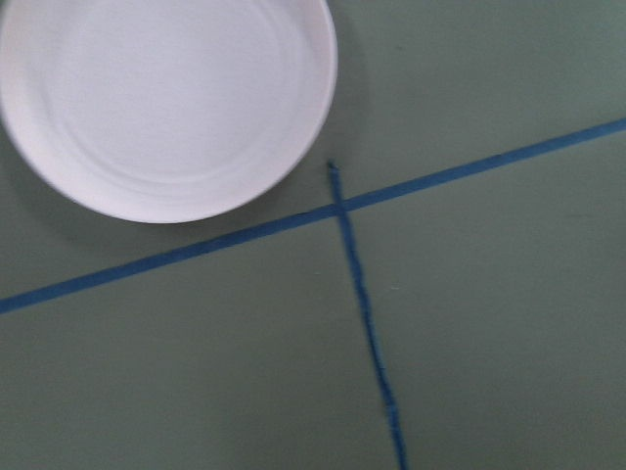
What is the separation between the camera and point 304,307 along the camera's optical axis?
368 millimetres

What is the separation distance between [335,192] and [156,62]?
6.67 inches

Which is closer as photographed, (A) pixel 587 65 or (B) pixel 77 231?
(B) pixel 77 231

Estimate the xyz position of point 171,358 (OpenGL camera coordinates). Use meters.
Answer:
(-0.111, -0.096, -0.358)

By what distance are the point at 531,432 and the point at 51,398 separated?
393mm

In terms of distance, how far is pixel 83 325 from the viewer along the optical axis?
0.353 metres

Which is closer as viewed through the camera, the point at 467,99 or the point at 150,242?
the point at 150,242

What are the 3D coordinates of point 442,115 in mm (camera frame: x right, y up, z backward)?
(110, 104, -386)

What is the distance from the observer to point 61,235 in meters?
0.352

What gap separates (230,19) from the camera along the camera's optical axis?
1.150ft

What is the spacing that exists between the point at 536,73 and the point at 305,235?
0.249m

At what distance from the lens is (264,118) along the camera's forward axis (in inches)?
14.00

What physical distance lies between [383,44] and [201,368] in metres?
0.305

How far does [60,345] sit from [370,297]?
246 mm

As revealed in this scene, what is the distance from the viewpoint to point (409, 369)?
0.376 meters

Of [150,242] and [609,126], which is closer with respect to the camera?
[150,242]

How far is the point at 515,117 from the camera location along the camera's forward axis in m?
0.394

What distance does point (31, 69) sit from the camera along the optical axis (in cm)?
32.7

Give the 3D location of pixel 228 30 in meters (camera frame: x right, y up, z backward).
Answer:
(-0.065, 0.159, -0.350)

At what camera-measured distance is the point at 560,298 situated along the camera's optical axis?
392 mm

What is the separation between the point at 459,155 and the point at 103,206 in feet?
0.944
